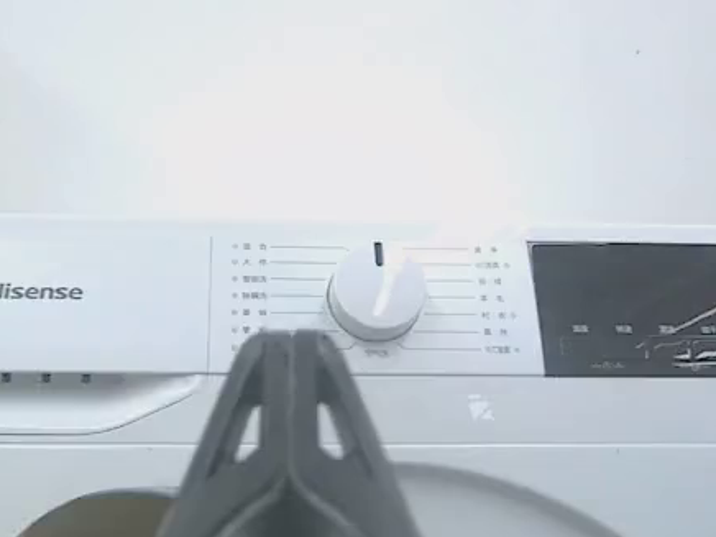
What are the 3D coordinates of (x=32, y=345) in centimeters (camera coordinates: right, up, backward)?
(-18.8, -4.5, -44.6)

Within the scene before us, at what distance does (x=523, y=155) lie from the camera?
98.6 cm

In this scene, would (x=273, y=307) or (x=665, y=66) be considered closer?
(x=273, y=307)

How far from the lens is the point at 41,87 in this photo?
3.148ft

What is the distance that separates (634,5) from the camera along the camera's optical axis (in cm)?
102.9

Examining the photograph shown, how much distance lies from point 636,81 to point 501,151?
193 millimetres

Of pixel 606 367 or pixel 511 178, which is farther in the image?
pixel 511 178

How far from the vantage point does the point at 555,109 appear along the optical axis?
0.999m

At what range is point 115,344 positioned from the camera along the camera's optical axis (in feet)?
1.486

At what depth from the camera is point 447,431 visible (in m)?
0.461

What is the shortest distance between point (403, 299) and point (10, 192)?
0.639m

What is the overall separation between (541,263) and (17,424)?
324 mm

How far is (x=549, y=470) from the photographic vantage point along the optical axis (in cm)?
46.1

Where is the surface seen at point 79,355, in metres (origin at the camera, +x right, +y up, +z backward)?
(-0.160, -0.050, -0.448)

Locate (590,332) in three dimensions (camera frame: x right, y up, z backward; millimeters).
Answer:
(138, -39, -488)

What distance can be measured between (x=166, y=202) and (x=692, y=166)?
63.6 cm

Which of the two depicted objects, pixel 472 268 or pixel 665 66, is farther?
pixel 665 66

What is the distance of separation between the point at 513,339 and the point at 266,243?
157mm

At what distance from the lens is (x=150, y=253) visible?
0.474m

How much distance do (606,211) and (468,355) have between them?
0.565 m

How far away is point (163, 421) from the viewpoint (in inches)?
17.52
